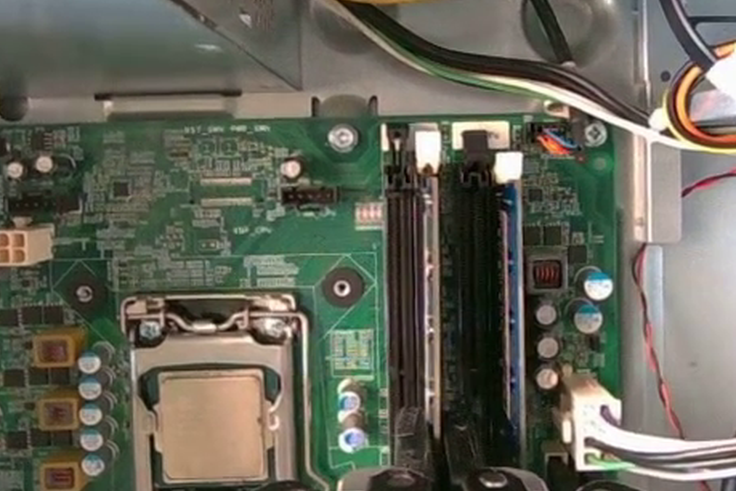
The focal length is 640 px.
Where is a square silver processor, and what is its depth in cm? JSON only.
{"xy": [212, 411], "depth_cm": 18.1}
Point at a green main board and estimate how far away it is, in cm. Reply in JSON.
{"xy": [154, 227], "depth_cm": 18.5}
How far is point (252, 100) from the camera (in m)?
0.191
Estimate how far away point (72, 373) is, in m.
0.185
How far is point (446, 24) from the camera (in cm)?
19.4
